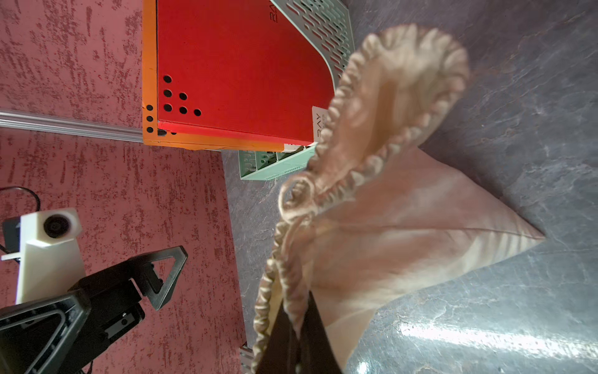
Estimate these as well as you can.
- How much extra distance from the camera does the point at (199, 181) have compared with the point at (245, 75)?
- 54.1 centimetres
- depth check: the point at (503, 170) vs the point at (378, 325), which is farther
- The point at (378, 325)
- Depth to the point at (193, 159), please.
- 84.1 centimetres
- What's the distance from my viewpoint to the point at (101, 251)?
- 58.4 centimetres
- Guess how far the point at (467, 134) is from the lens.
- 27.9 centimetres
